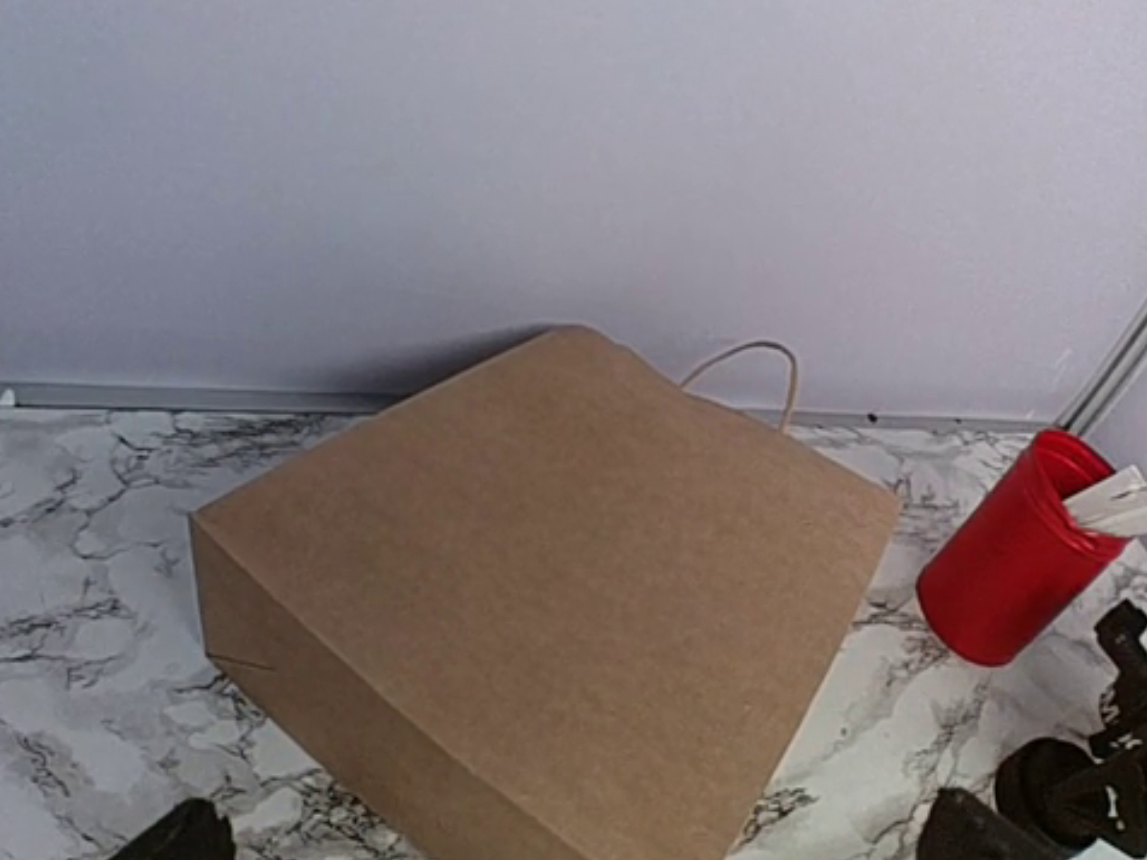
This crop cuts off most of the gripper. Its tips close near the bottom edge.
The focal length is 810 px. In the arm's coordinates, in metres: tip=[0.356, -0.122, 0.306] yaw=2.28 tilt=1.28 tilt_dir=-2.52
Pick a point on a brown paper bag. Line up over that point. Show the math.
Brown paper bag: pixel (553, 605)
Spot straight below the gripper: below the image
Gap right in the image: about 0.045 m
Gap up in the image: about 0.176 m
Image right, in the arm's axes = (cos(yaw), sin(yaw)) = (cos(2.28), sin(2.28)) = (-0.651, 0.759)
Image up, in the arm's axes = (-sin(yaw), cos(yaw)) = (-0.759, -0.651)
Move = gap right * image right + gap up * image up = 0.045 * (-0.651, 0.759) + 0.176 * (-0.759, -0.651) = (-0.163, -0.080) m
Goal = tip + move = (0.356, -0.122) + (-0.163, -0.080) = (0.193, -0.202) m
Length of the move = sqrt((-0.163)^2 + (-0.080)^2) = 0.182 m
Already lined up (within 0.02 m)? 0.182 >= 0.02, so no
